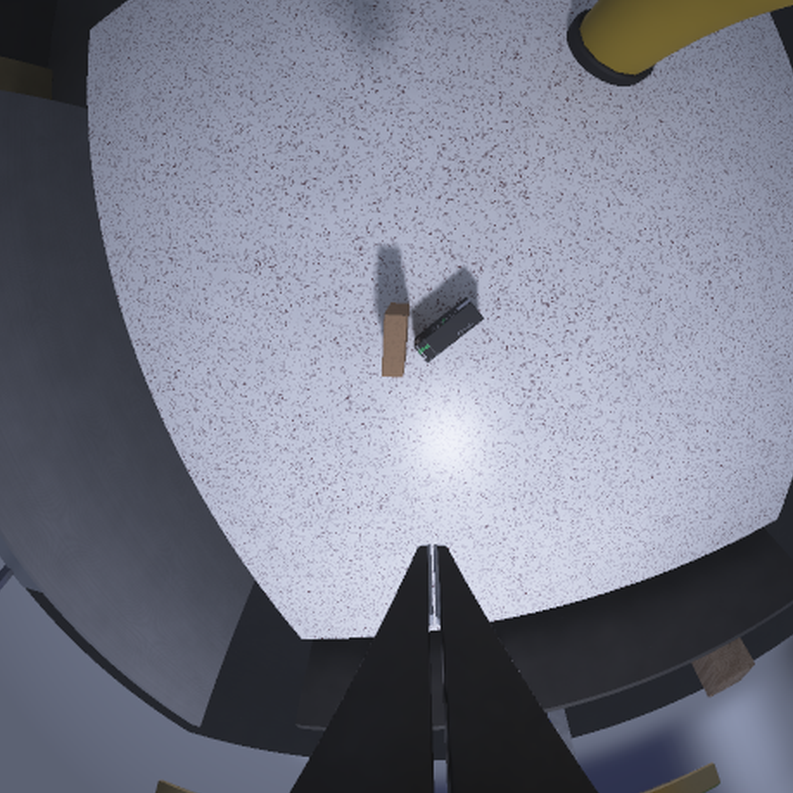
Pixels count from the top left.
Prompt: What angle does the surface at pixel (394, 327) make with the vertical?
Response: roughly 90 degrees

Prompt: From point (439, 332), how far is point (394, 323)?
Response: roughly 1.8 inches

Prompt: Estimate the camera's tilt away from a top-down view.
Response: roughly 22 degrees

